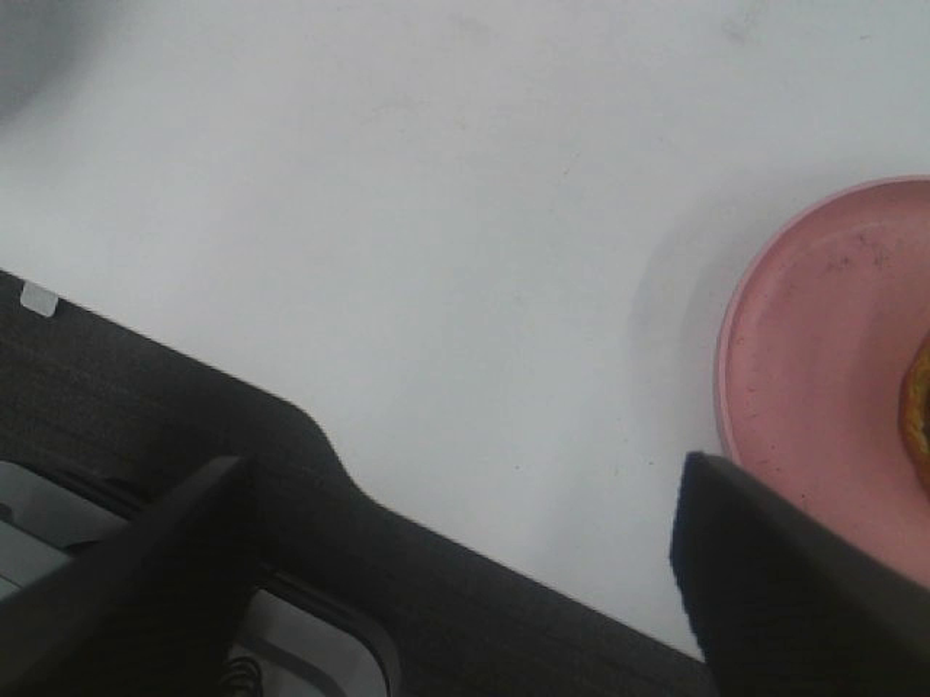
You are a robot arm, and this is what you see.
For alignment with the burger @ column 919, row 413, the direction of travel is right.
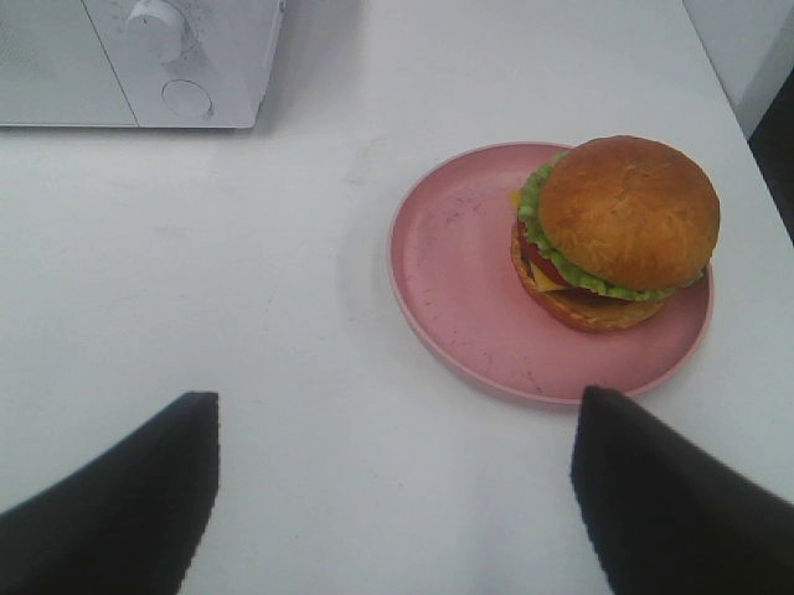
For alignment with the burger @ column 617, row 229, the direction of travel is right.
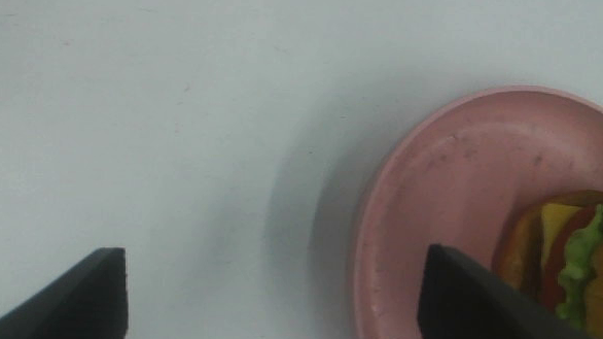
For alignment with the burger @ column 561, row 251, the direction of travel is right.
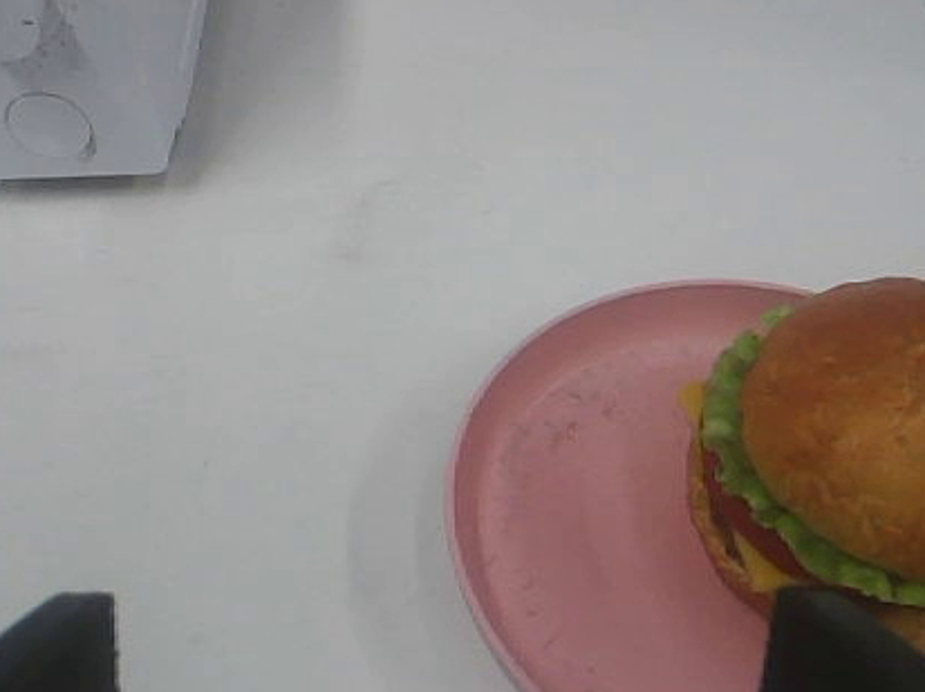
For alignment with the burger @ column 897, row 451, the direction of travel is right.
